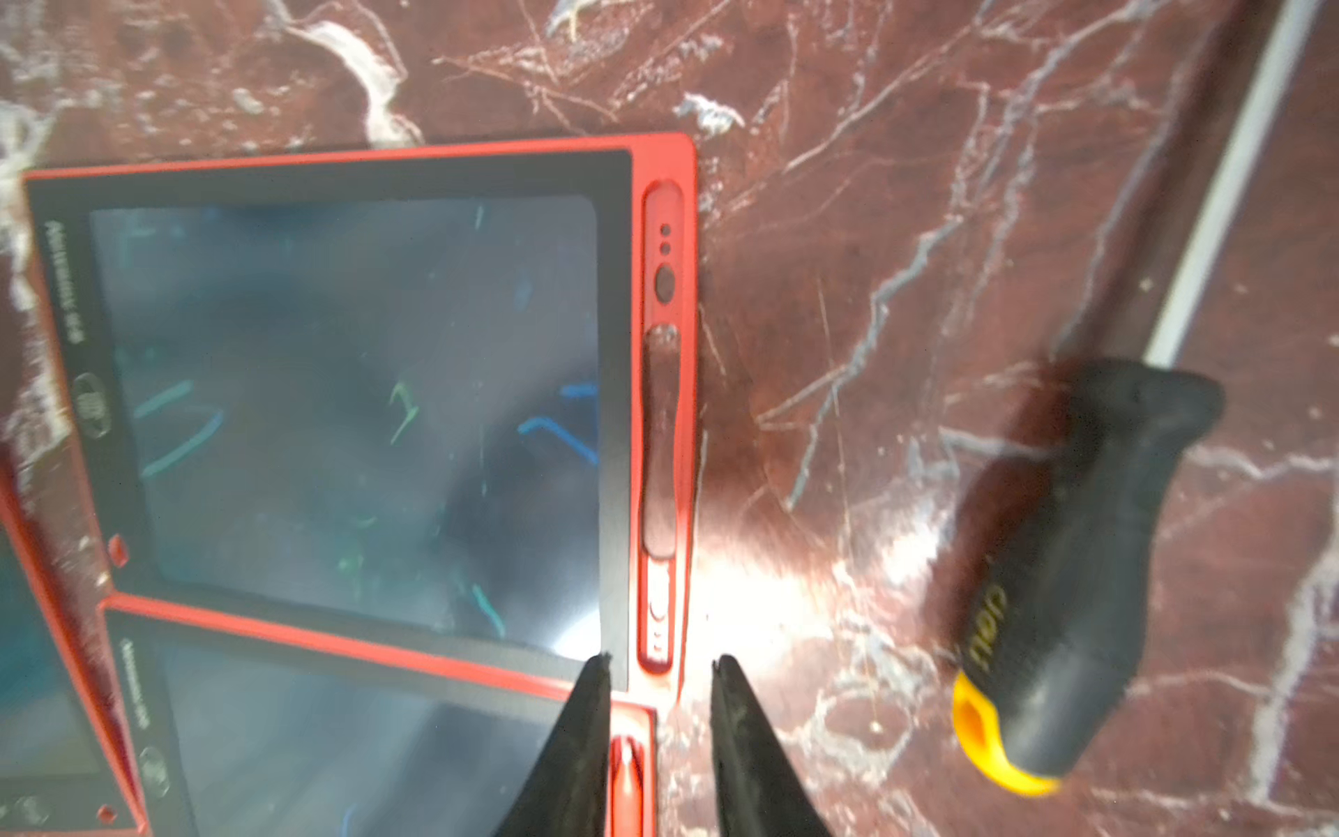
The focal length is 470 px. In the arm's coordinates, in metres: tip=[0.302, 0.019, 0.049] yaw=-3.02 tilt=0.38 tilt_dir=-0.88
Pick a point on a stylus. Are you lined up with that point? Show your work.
Stylus: at (626, 773)
Going straight down, the gripper lands at: (689, 585)
Gap right in the picture: about -0.019 m
Gap up in the picture: about -0.060 m
Picture right, in the arm's axes = (cos(yaw), sin(yaw)) = (cos(-3.02), sin(-3.02)) = (-0.993, -0.121)
Picture up, in the arm's axes = (-sin(yaw), cos(yaw)) = (0.121, -0.993)
Move = gap right * picture right + gap up * picture up = -0.019 * (-0.993, -0.121) + (-0.060) * (0.121, -0.993) = (0.012, 0.062) m
Target = tip + move = (0.302, 0.019) + (0.012, 0.062) = (0.314, 0.081) m
Length of the move = sqrt(0.012^2 + 0.062^2) = 0.063 m
Lined up (within 0.02 m)? 0.063 >= 0.02, so no
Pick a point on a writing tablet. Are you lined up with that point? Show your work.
Writing tablet: at (349, 733)
Going straight down, the gripper lands at: (689, 585)
Gap right in the picture: about -0.122 m
Gap up in the picture: about -0.068 m
Picture right, in the arm's axes = (cos(yaw), sin(yaw)) = (cos(-3.02), sin(-3.02)) = (-0.993, -0.121)
Picture up, in the arm's axes = (-sin(yaw), cos(yaw)) = (0.121, -0.993)
Move = gap right * picture right + gap up * picture up = -0.122 * (-0.993, -0.121) + (-0.068) * (0.121, -0.993) = (0.113, 0.082) m
Target = tip + move = (0.302, 0.019) + (0.113, 0.082) = (0.415, 0.101) m
Length of the move = sqrt(0.113^2 + 0.082^2) = 0.140 m
Lined up (within 0.02 m)? 0.140 >= 0.02, so no
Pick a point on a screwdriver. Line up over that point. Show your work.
Screwdriver: at (1073, 579)
Going straight down, the gripper lands at: (689, 585)
Gap right in the picture: about 0.079 m
Gap up in the picture: about 0.021 m
Picture right, in the arm's axes = (cos(yaw), sin(yaw)) = (cos(-3.02), sin(-3.02)) = (-0.993, -0.121)
Picture up, in the arm's axes = (-sin(yaw), cos(yaw)) = (0.121, -0.993)
Move = gap right * picture right + gap up * picture up = 0.079 * (-0.993, -0.121) + 0.021 * (0.121, -0.993) = (-0.076, -0.030) m
Target = tip + move = (0.302, 0.019) + (-0.076, -0.030) = (0.226, -0.011) m
Length of the move = sqrt((-0.076)^2 + (-0.030)^2) = 0.082 m
Lined up already (within 0.02 m)? 0.082 >= 0.02, so no
